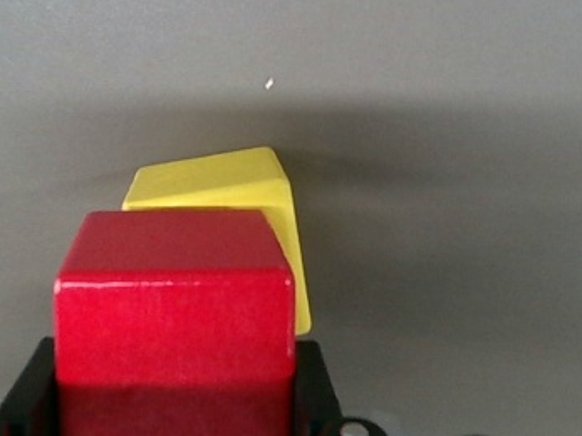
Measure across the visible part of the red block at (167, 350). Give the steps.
Physical span ≈ 5.0 cm
Endpoints: (54, 354), (293, 346)
Span in pixels = sqrt((293 - 54)^2 + (354 - 346)^2) = 239 px
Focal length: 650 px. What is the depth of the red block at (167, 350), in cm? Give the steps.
Depth = focal length * physical span / span in pixels = 650 * 5.0 / 239 = 13.6 cm
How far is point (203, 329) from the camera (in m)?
0.134
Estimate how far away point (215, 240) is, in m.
0.154
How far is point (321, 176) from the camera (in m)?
0.239
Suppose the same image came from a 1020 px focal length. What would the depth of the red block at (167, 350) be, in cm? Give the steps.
Depth = focal length * physical span / span in pixels = 1020 * 5.0 / 239 = 21.3 cm
